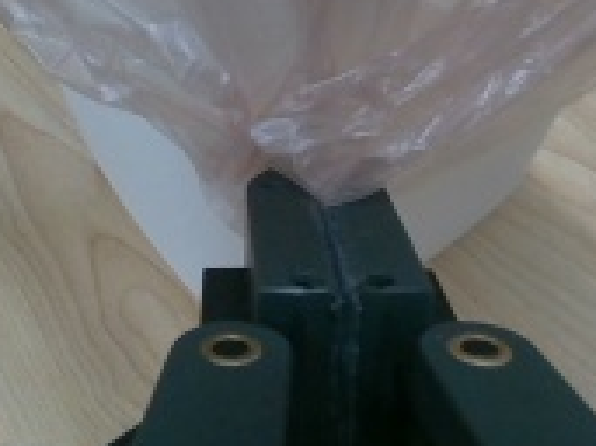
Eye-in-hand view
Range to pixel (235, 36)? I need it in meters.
0.099
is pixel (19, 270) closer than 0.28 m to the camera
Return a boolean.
True
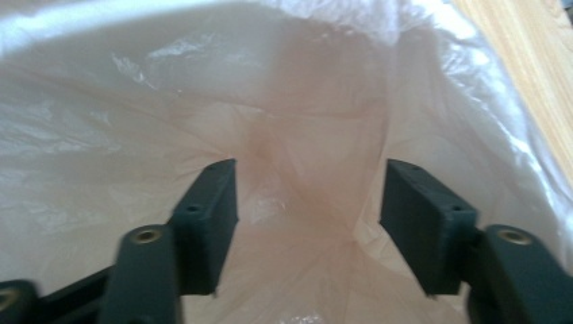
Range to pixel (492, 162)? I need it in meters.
0.263
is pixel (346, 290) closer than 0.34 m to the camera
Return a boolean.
True
